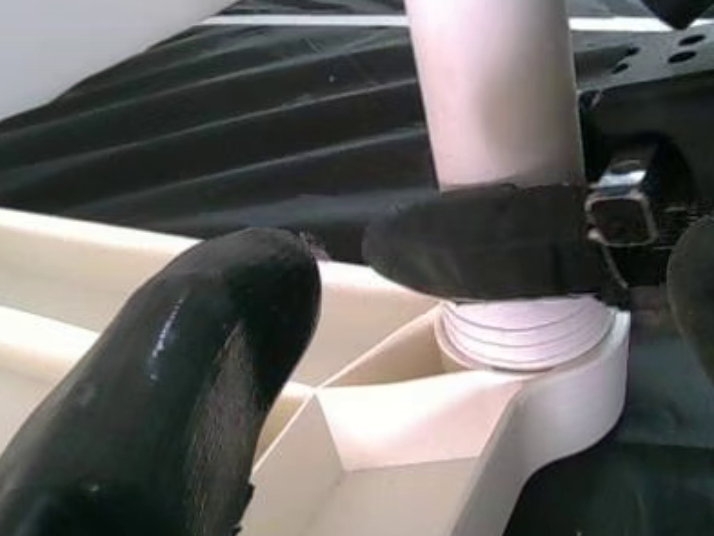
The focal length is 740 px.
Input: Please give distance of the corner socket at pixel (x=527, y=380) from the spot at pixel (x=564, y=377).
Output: 1.1 cm
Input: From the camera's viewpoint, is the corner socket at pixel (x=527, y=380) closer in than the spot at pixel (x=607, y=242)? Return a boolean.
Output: false
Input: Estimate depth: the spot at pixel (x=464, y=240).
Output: 17.0 cm
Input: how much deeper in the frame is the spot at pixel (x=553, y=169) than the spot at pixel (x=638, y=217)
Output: 3.8 cm
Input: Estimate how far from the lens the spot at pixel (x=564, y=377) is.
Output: 21.6 cm
